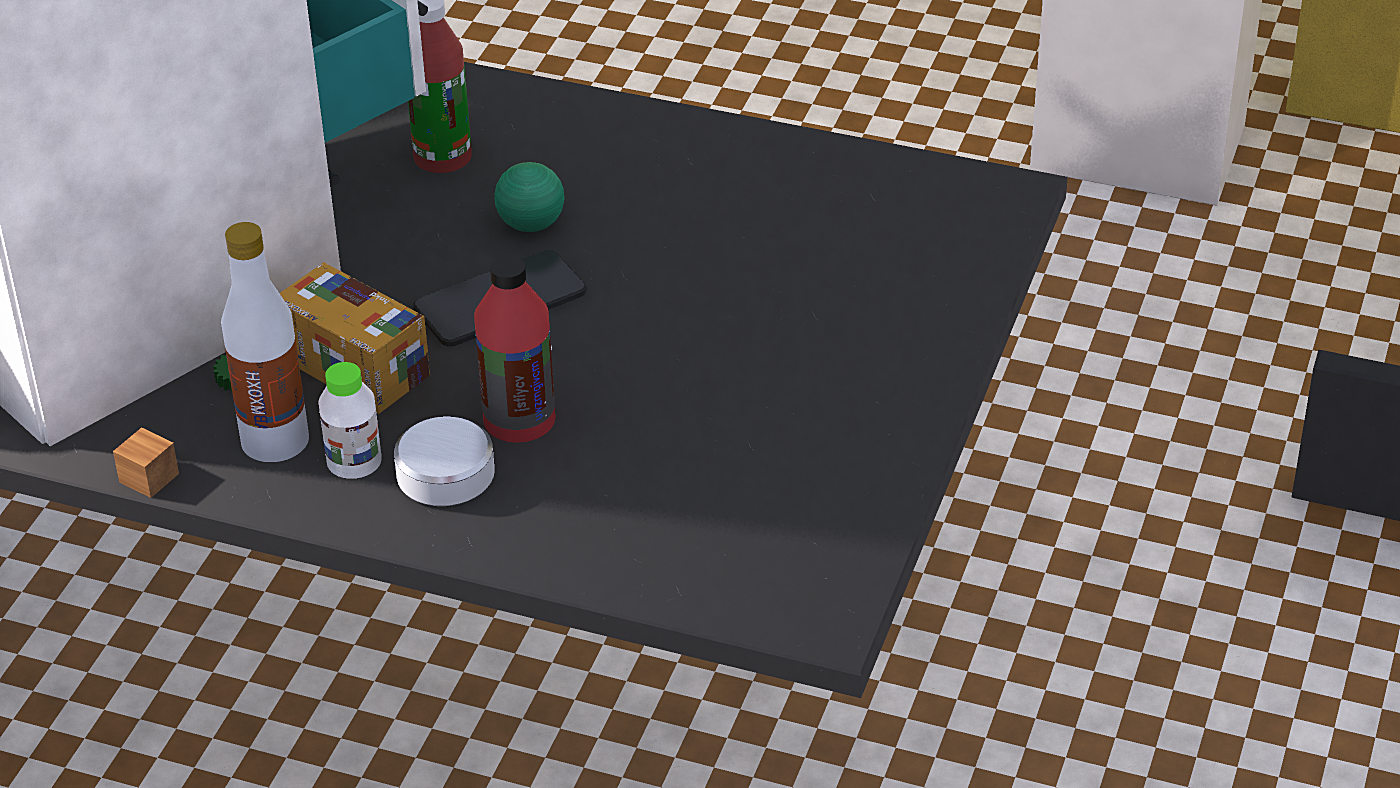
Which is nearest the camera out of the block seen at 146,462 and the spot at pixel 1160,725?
The block seen at 146,462, it seems.
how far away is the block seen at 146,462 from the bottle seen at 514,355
The distance is about 0.3 metres.
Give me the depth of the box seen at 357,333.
2.5 metres, roughly.
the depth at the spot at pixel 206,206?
2.5 metres from the camera.
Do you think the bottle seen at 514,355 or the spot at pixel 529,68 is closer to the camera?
Looks like the bottle seen at 514,355.
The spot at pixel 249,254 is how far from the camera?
Its depth is about 2.3 metres.
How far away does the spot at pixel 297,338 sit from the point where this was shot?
Depth: 2.5 metres.
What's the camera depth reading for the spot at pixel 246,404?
I'd estimate 2.4 metres.
